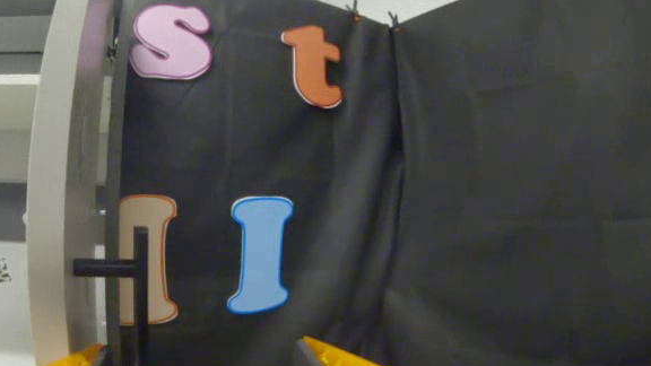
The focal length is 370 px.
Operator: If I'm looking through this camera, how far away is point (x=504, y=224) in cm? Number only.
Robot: 75.0
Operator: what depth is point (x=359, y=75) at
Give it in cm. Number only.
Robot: 98.1
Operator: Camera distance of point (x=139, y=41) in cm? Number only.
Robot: 66.6
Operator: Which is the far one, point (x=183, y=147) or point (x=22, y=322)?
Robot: point (x=183, y=147)
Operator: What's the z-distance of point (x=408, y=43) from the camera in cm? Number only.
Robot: 100.1
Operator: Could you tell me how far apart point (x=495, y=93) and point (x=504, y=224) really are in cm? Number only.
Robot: 33.5
